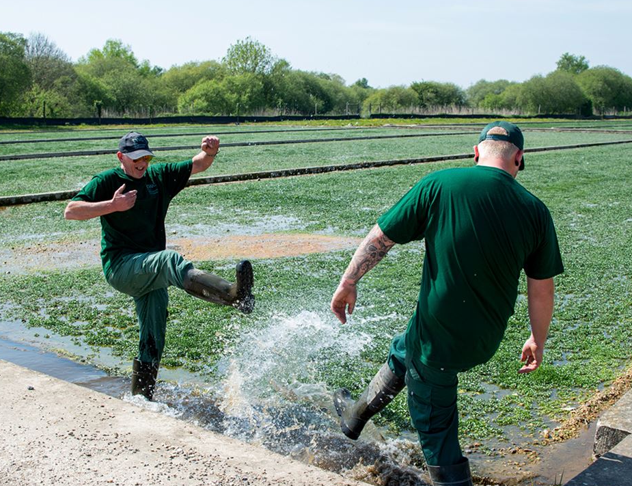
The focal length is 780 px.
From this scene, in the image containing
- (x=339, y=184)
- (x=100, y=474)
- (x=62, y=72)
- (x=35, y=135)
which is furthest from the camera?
(x=62, y=72)

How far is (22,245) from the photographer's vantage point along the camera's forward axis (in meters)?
10.6

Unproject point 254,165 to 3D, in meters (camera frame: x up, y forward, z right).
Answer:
(2.16, 21.45, -1.70)

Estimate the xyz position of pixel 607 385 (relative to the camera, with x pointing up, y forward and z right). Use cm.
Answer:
(-99, 541, 203)

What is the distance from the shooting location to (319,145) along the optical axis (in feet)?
101

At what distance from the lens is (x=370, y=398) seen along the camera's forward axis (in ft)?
13.6

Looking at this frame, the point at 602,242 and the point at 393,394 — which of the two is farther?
the point at 602,242

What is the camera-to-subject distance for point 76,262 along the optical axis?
9563mm

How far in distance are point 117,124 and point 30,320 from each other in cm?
5132

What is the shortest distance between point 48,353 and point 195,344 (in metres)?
1.18

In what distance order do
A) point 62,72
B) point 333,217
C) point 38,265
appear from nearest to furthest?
point 38,265
point 333,217
point 62,72

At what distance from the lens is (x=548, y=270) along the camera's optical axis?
137 inches

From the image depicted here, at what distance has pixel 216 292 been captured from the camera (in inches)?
193

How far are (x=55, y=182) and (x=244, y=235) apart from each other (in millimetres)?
7593

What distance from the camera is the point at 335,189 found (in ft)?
54.0

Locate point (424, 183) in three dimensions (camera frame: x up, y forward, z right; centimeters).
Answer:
(26, 341, 48)

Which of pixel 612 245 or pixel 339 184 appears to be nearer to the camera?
pixel 612 245

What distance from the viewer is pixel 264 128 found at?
5223cm

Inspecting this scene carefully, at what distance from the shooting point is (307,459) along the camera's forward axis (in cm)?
446

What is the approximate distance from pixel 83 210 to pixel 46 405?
119 centimetres

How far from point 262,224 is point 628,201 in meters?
7.29

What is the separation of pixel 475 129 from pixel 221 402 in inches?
1826
